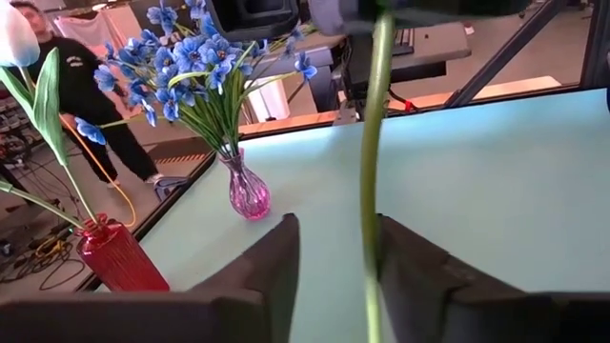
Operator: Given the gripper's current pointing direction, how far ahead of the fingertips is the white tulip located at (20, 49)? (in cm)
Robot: 18cm forward.
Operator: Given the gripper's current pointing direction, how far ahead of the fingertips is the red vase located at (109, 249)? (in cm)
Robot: 19cm forward.
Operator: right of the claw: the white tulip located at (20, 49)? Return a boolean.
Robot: False
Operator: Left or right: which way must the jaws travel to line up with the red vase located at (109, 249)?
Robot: That's left.
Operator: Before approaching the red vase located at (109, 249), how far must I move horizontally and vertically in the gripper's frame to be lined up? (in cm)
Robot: Move the gripper 23cm left and 14cm down.
